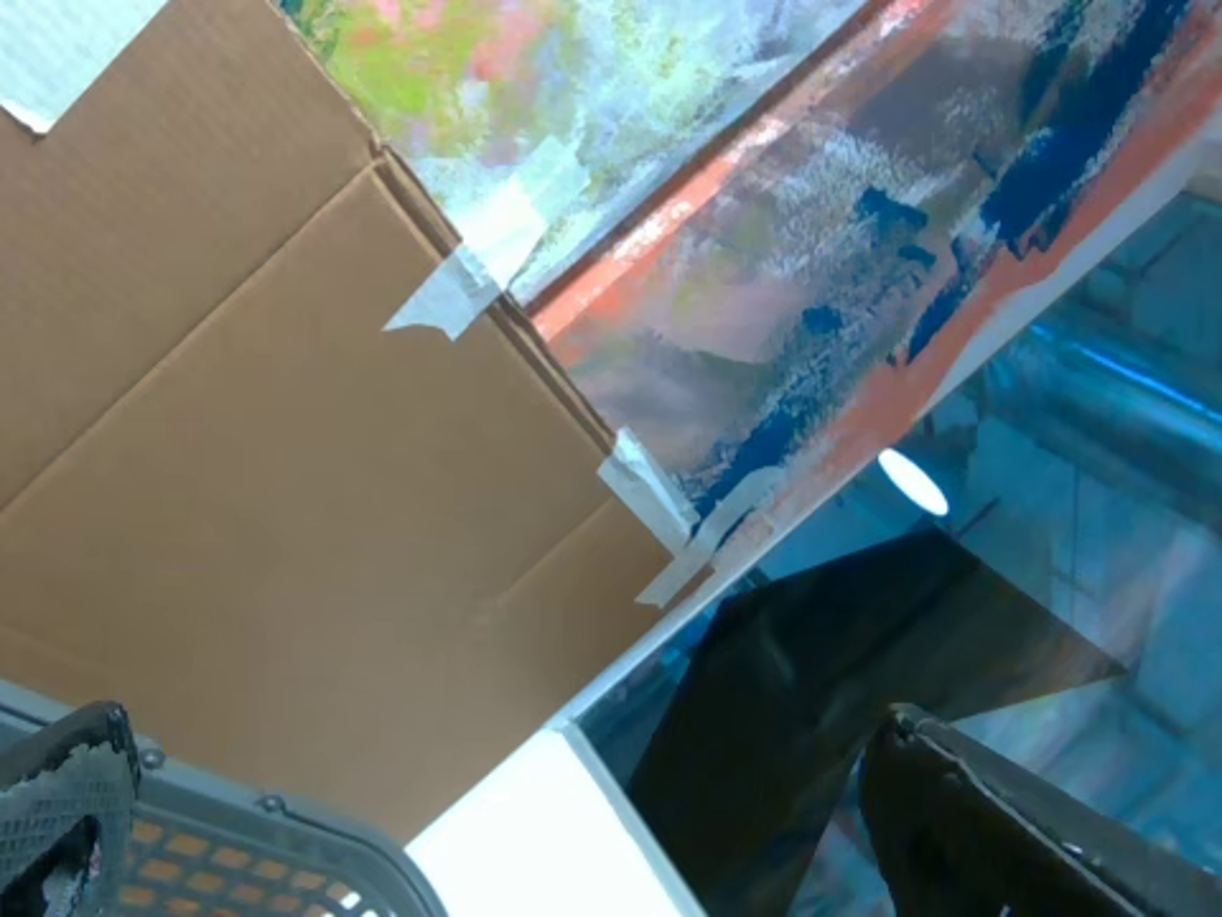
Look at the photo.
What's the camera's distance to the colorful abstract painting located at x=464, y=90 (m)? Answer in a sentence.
It's 0.467 m away.
